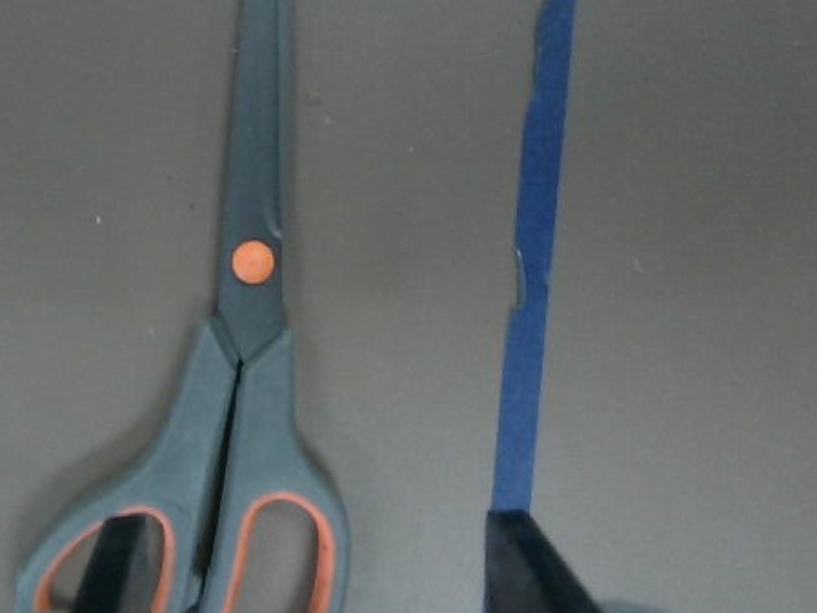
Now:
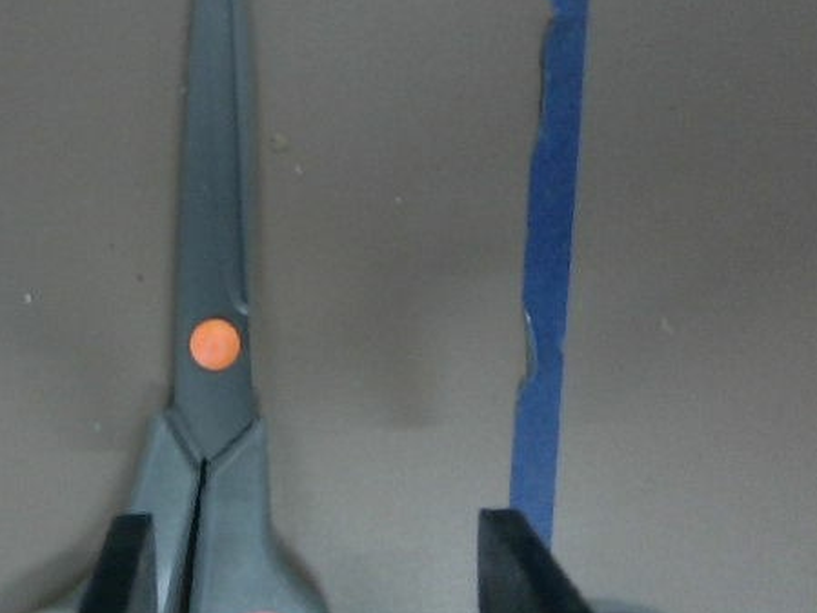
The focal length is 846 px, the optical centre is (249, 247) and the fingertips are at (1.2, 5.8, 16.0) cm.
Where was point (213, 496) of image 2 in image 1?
[246, 391]
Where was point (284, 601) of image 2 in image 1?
[304, 484]
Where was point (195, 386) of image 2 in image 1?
[235, 297]
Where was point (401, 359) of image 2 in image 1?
[409, 282]
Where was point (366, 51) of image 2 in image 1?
[388, 23]
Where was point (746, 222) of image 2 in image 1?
[707, 180]
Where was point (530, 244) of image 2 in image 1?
[522, 190]
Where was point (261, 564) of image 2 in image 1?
[285, 451]
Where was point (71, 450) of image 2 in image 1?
[128, 349]
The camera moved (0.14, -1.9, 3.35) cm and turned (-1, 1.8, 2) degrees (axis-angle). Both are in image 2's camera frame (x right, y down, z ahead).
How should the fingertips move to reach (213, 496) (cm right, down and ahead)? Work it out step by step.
Same point in image 1: (246, 391)
Lens distortion: small
Corrected for the turn = (246, 391) rotated by (1, -1.8, -2) degrees = (224, 376)
Parallax in y = 376 − 496 = -120 px
Pixels from centre = 376 − 247 = 129 px
Depth = (focal length × move down − pixels from centre × move ahead) / parallax = (846 × (-1.9) − 129 × 3.35) / (-120) = (-1607.4 − 432.15) / (-120) = -2039.55 / (-120) = 17.0 cm
Right of the camera = (x − centre x) × depth / focal length = (213 − 249) × 17.0 / 846 = -0.7 cm
Down from the camera = (y − centre y) × depth / focal length = (496 − 247) × 17.0 / 846 = 5.0 cm
From the fingertips = (right, down, depth) − fingertips = (-0.7, 5.0, 17.0) − (1.2, 5.8, 16.0) = (-1.9, -0.8, 1.0) cm
Between the fingers? maybe
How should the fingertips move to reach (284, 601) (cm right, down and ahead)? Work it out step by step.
Same point in image 1: (304, 484)
Lens distortion: small
Corrected for the turn = (304, 484) rotated by (1, -1.8, -2) degrees = (285, 466)
Parallax in y = 466 − 601 = -135 px
Pixels from centre = 466 − 247 = 219 px
Depth = (focal length × move down − pixels from centre × move ahead) / parallax = (846 × (-1.9) − 219 × 3.35) / (-135) = (-1607.4 − 733.65) / (-135) = -2341.05 / (-135) = 17.3 cm
Right of the camera = (x − centre x) × depth / focal length = (284 − 249) × 17.3 / 846 = 0.7 cm
Down from the camera = (y − centre y) × depth / focal length = (601 − 247) × 17.3 / 846 = 7.2 cm
From the fingertips = (right, down, depth) − fingertips = (0.7, 7.2, 17.3) − (1.2, 5.8, 16.0) = (-0.5, 1.4, 1.3) cm
Between the fingers? maybe
